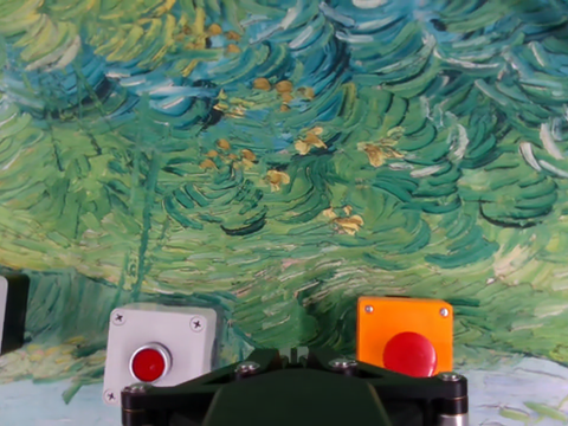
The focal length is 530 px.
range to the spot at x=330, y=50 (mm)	495
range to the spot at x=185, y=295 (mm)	491
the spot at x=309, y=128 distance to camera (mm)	492
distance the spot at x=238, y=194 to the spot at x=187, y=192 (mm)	47
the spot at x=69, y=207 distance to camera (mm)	503
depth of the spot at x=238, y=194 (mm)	493
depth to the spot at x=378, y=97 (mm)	489
